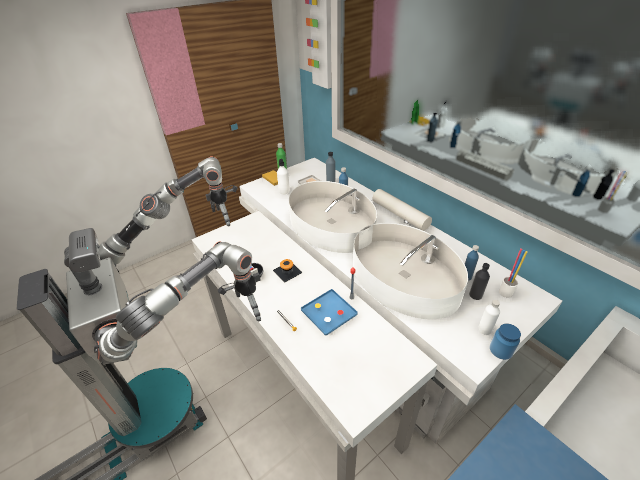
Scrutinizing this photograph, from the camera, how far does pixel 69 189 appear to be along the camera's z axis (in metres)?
2.65

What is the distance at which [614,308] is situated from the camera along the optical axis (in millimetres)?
1959

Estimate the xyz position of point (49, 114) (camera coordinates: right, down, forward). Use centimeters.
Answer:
(-173.9, -80.7, 236.9)

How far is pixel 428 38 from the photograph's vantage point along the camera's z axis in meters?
2.10

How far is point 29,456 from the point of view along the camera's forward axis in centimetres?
205.5

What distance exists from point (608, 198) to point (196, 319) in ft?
8.60

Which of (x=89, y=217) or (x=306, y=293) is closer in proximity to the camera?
(x=306, y=293)

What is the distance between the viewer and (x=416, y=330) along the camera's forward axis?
62.93 inches

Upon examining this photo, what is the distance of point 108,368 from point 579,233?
2.40 metres

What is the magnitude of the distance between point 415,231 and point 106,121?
224.6 centimetres

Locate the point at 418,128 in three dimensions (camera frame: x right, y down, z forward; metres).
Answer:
(0.648, -0.733, 2.423)

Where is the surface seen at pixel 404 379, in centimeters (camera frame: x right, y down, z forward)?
(32.7, 53.9, 142.4)

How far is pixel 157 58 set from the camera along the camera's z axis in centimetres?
252.8

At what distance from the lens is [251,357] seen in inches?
98.46

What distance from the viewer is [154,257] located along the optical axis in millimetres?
3325

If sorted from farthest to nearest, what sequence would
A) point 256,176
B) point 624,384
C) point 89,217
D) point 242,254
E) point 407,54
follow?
1. point 256,176
2. point 89,217
3. point 407,54
4. point 624,384
5. point 242,254

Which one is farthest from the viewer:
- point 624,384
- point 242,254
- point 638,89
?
point 624,384

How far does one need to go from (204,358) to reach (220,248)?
1.56 meters

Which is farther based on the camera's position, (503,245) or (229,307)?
(229,307)

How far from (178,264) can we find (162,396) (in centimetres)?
141.8

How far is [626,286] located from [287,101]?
2.85 meters

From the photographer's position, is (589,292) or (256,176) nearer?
(589,292)

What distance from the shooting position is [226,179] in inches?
131.49
